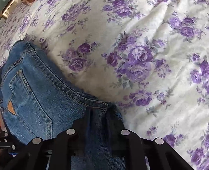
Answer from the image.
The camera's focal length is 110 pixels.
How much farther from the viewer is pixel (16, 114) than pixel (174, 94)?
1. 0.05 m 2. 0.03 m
2.
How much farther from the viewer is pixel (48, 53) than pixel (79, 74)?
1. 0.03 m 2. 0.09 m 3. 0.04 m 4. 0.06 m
1.
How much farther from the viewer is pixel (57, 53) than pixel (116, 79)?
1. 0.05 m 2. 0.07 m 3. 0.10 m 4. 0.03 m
4.
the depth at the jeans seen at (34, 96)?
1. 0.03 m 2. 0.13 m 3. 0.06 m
2.
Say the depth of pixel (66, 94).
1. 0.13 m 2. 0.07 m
1.
